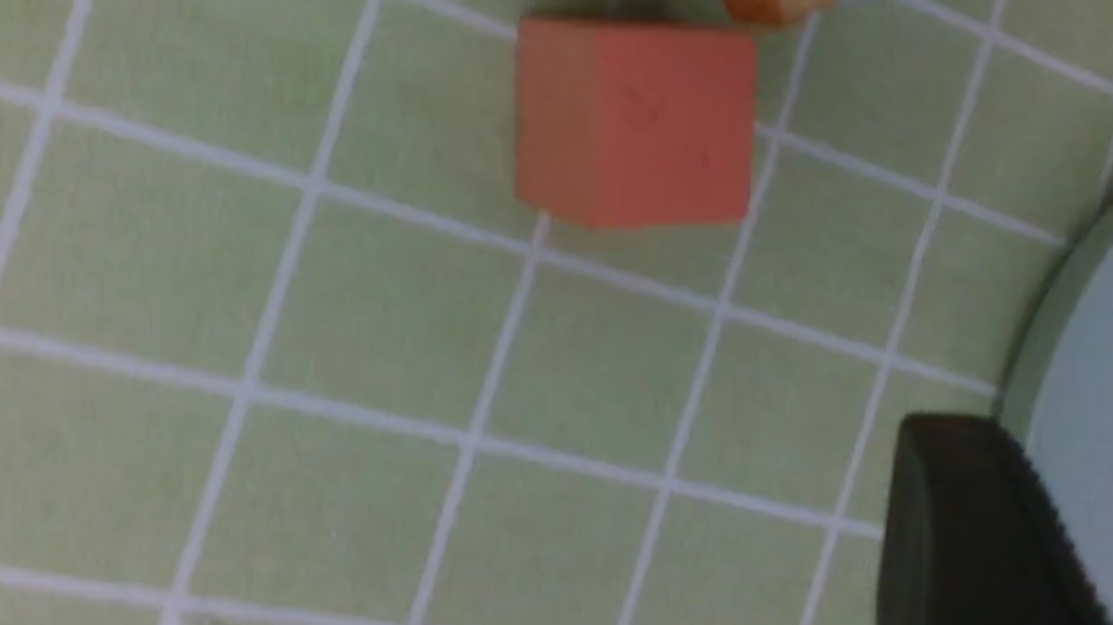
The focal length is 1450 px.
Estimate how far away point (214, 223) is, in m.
0.259
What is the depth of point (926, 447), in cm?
10.6
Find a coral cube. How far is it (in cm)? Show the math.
Position in the image: (639, 90)
Opposite edges: (518, 121), (753, 131)
Apparent span = sqrt((753 - 518)^2 + (131 - 121)^2) = 235 px
Real span ≈ 4.5 cm
Distance = focal length * real span / apparent span = 1450 * 4.5 / 235 = 27.8 cm
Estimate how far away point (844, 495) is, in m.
0.333
